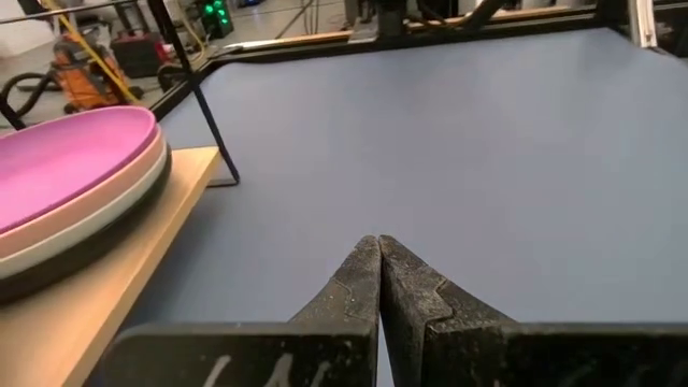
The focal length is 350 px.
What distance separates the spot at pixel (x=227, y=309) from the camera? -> 242 mm.
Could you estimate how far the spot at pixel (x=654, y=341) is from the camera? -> 34 mm.
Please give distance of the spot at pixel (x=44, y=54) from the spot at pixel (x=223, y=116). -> 4877 mm.
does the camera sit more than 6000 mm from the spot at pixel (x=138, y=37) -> No.
